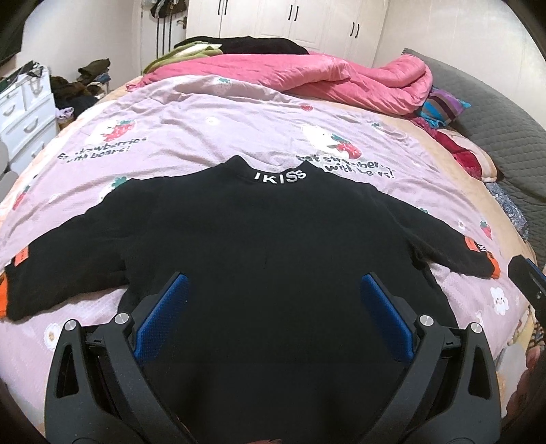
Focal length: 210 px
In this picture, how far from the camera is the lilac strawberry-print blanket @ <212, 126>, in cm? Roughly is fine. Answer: It's 44 centimeters away.
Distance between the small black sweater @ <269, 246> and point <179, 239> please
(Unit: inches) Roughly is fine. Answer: Around 4 inches.
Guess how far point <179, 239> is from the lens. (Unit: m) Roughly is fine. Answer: That's 0.22 meters.
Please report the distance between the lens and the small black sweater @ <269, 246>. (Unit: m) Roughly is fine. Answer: I'd estimate 0.24 meters.
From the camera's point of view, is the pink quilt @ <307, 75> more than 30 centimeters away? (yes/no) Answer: yes
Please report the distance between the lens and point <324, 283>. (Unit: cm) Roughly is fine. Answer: Depth: 22 centimeters.
